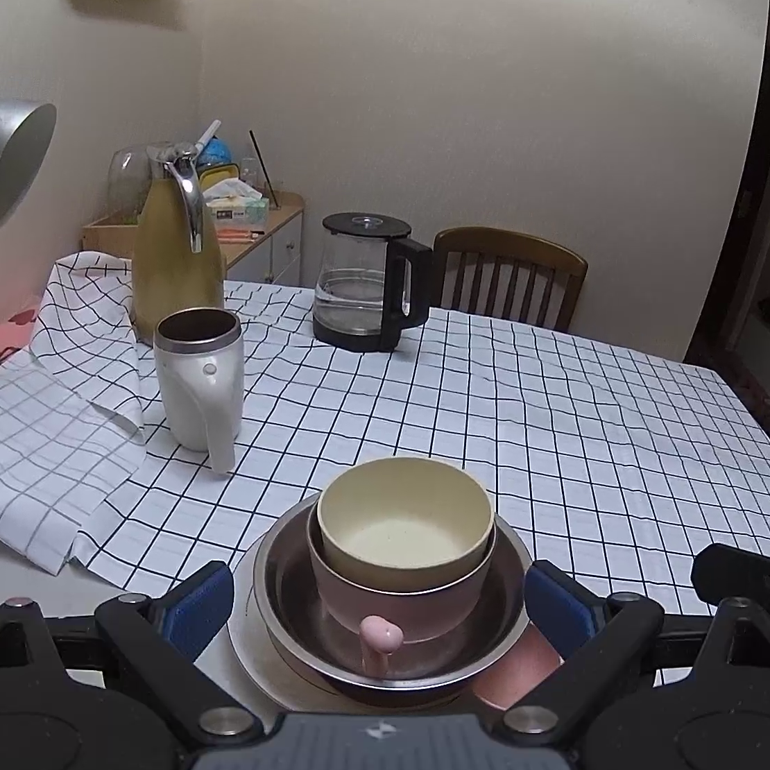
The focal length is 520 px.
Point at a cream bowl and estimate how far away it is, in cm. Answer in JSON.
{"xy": [402, 524], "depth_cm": 36.4}
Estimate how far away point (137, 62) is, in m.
0.879
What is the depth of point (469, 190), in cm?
131.9
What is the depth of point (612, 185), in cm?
123.8
